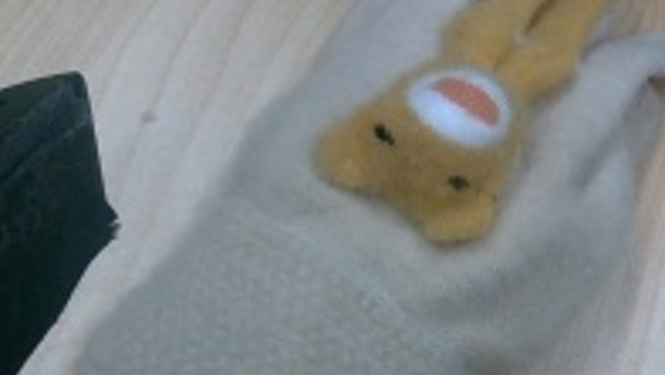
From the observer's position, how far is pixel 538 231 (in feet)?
0.504

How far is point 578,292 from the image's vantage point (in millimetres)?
159

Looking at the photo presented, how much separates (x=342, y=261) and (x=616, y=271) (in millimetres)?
88

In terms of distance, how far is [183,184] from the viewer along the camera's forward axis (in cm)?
20.6

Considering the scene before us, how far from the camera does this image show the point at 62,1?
23.5 centimetres

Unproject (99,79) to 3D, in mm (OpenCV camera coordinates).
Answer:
(-68, -32, 221)

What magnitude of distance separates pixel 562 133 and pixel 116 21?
0.142 meters

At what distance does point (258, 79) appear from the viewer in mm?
222

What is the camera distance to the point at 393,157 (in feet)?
0.493

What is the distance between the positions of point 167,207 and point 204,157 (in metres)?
0.018

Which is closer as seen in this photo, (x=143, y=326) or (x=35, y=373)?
(x=143, y=326)

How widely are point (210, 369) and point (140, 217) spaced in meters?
0.070

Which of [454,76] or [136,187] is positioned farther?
[136,187]

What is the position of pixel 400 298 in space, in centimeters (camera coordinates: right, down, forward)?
(1.4, 2.2, 14.7)

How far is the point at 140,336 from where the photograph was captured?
0.486ft

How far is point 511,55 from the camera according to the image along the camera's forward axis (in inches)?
6.99

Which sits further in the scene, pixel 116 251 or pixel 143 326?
pixel 116 251

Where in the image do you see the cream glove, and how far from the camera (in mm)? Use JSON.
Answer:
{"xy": [410, 265], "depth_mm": 149}
